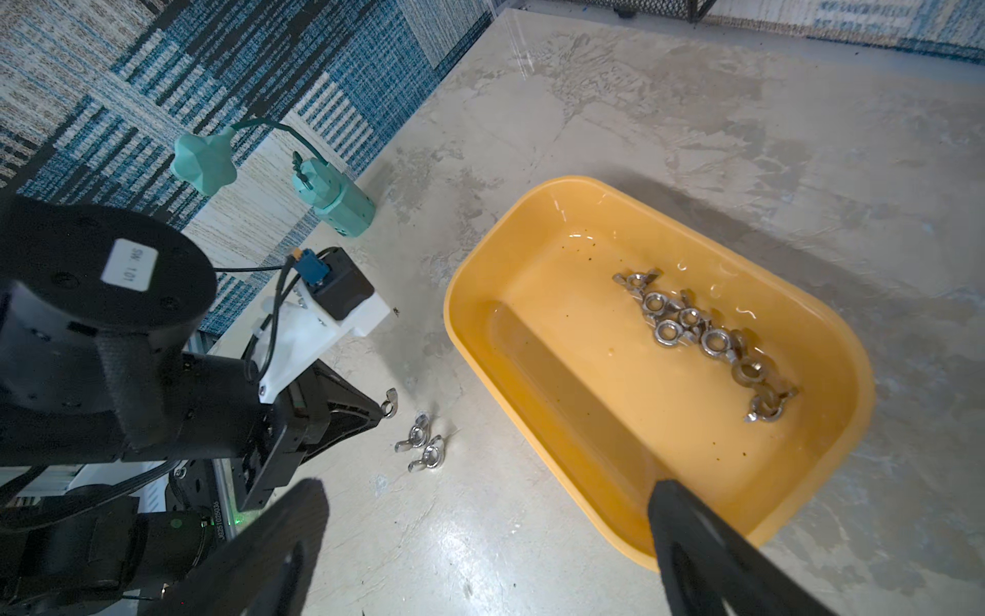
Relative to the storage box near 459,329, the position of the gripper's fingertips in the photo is lower.
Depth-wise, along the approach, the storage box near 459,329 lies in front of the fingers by 7.4 inches.
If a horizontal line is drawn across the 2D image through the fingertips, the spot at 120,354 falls above it.
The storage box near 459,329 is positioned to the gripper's left.
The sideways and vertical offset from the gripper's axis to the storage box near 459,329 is 0.9 inches left and 2.3 inches down.
